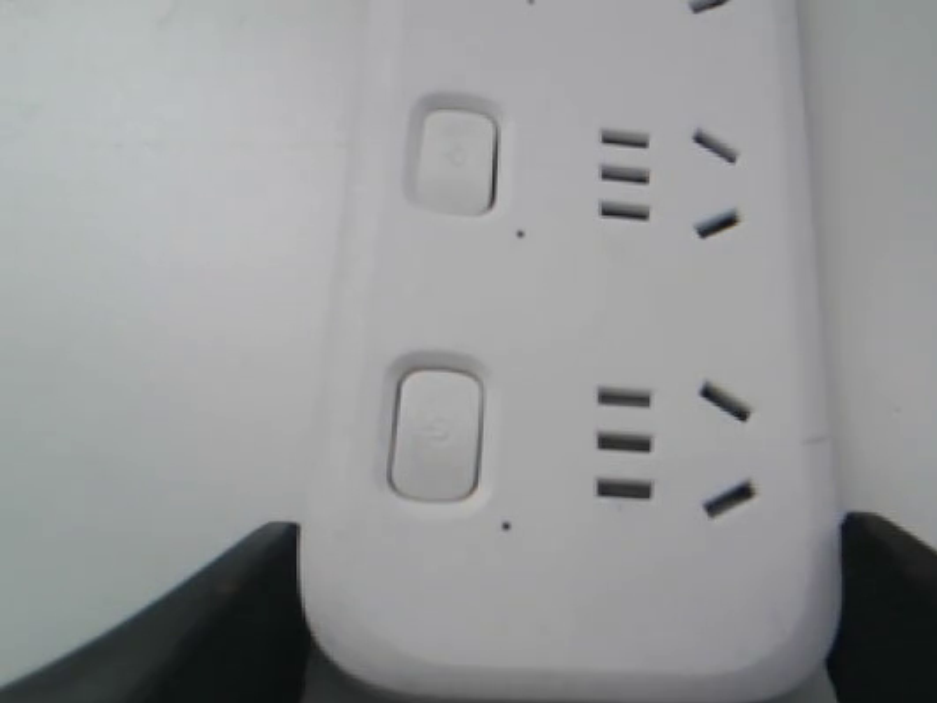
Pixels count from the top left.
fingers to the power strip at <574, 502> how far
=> 0.02 metres.
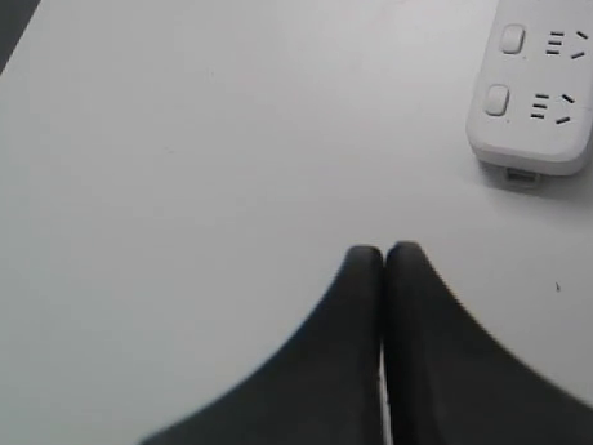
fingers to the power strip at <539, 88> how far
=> 0.28 metres.
